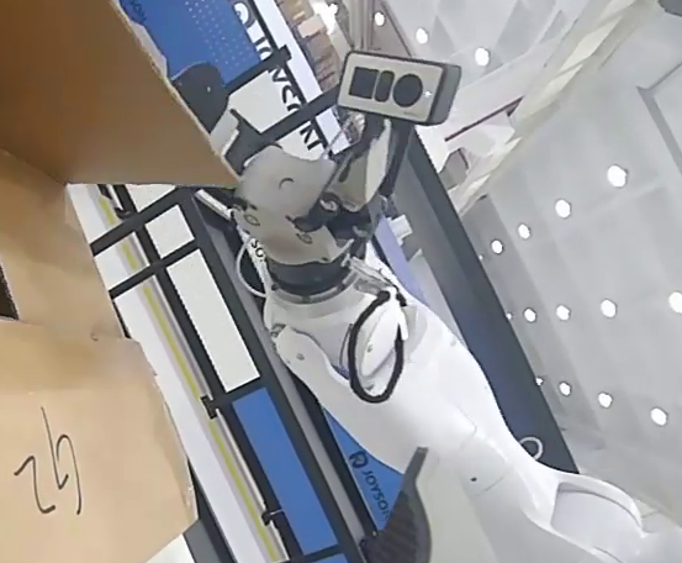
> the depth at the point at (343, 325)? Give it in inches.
17.6 inches
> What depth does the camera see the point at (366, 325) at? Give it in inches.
17.1 inches
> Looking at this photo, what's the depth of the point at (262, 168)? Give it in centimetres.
38.4 centimetres
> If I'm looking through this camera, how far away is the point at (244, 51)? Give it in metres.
3.148 metres
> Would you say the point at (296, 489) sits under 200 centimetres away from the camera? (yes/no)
no
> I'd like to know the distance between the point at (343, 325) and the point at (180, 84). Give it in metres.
0.191 metres
